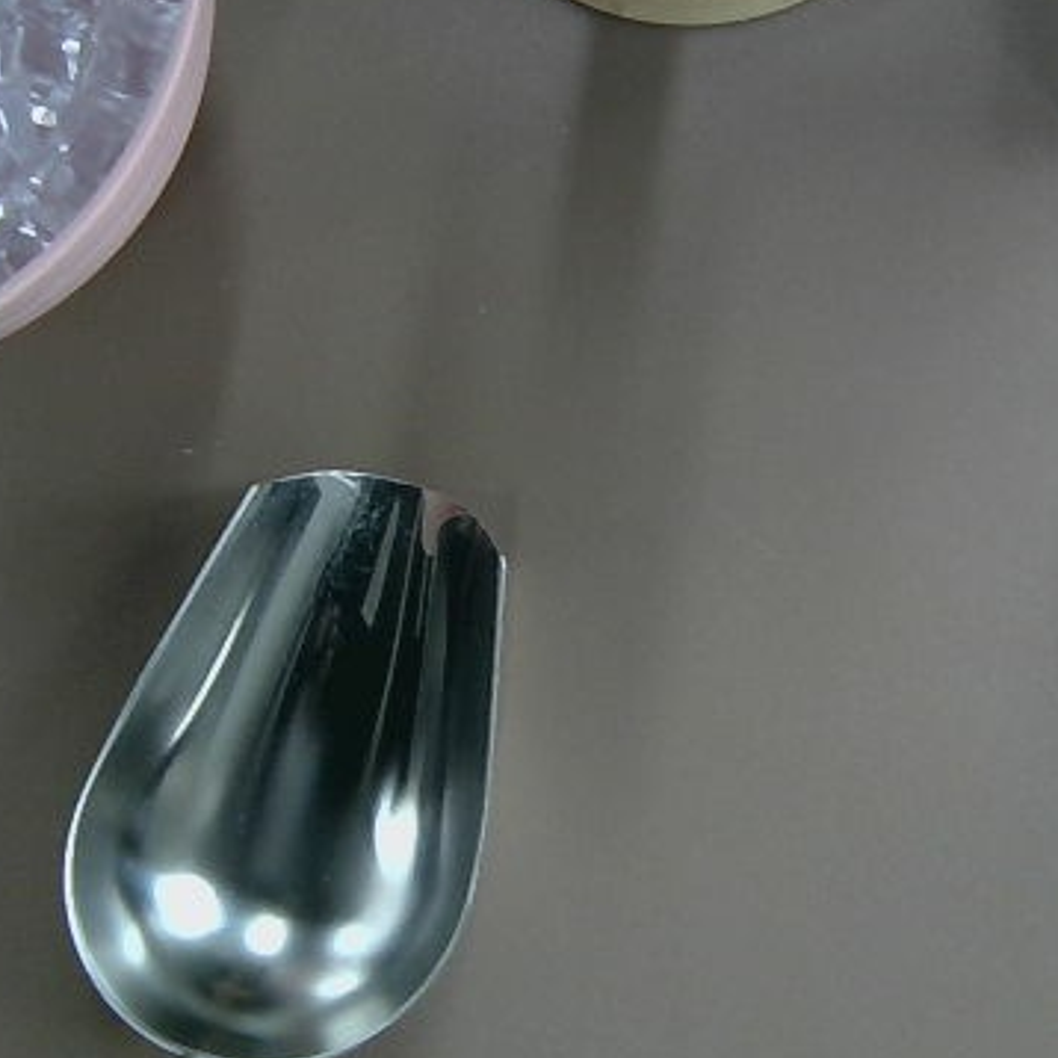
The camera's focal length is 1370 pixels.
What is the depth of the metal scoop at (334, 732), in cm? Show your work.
Actual size ≈ 14.8 cm
Edge pixels: (175, 1051), (449, 504)
Size in pixels = sqrt((449 - 175)^2 + (1051 - 504)^2) = 612 px
Distance = focal length * actual size / size in pixels = 1370 * 14.8 / 612 = 33.1 cm
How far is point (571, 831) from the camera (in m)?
0.370
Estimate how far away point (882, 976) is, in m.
0.370
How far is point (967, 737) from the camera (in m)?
0.375
